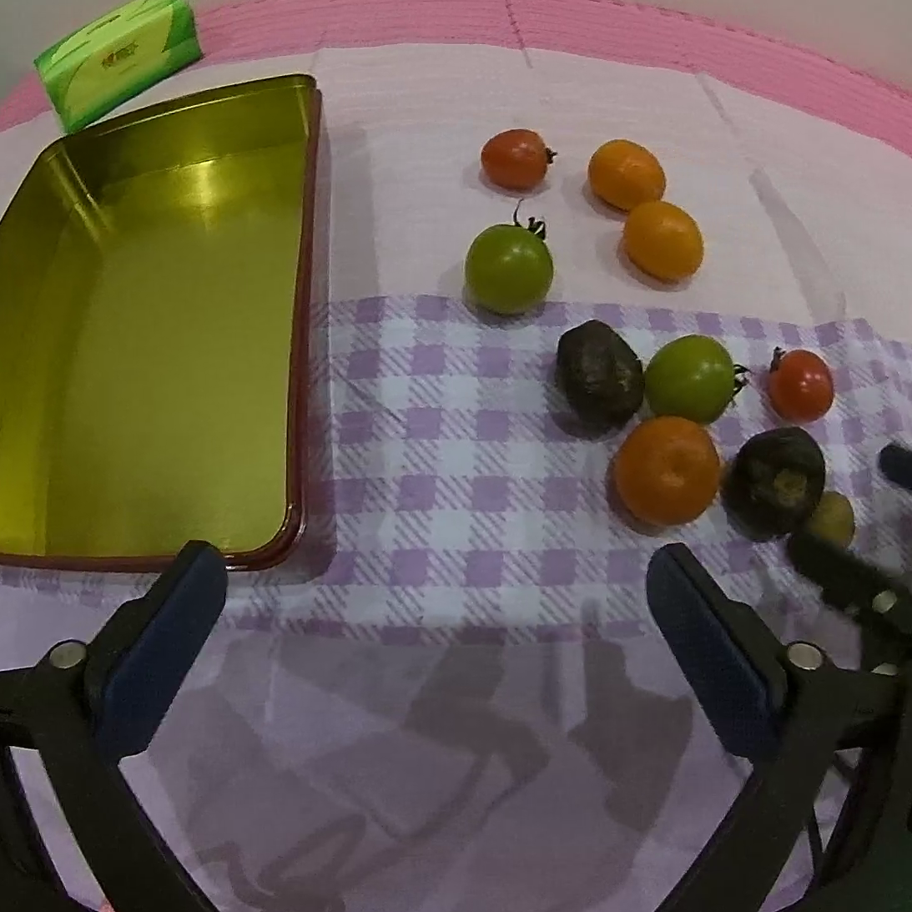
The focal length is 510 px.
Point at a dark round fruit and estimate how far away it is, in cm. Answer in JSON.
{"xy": [597, 371], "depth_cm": 17.0}
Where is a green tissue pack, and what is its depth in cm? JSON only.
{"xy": [143, 40], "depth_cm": 28.0}
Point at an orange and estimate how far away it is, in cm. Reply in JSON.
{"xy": [667, 466], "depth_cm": 15.4}
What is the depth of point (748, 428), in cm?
18.9
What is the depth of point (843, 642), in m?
0.145
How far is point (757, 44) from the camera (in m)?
0.359
